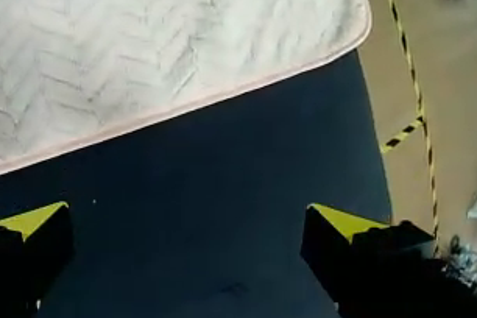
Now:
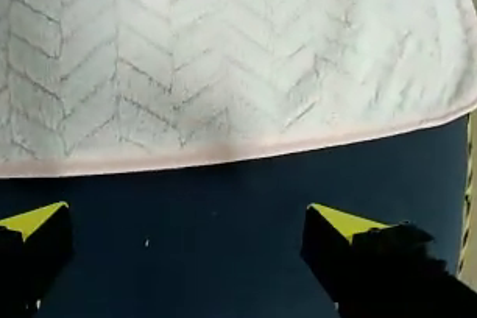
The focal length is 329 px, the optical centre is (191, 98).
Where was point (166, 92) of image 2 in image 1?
[80, 91]
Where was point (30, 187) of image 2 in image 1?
[5, 182]
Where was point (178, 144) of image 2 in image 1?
[98, 125]
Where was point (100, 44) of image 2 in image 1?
[28, 68]
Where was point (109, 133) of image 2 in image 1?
[49, 129]
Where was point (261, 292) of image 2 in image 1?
[192, 224]
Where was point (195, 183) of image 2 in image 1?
[117, 150]
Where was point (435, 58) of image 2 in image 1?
[309, 10]
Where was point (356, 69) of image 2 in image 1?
[228, 38]
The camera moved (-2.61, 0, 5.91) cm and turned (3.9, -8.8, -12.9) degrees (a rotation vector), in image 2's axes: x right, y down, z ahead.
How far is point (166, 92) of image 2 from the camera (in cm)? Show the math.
Match in image 1: (80, 91)
Lens distortion: too large to triangulate
Depth by eye: about 15.0 cm
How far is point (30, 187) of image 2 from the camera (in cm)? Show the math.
Match in image 1: (5, 182)
Lens distortion: too large to triangulate
Depth by eye: about 13.5 cm
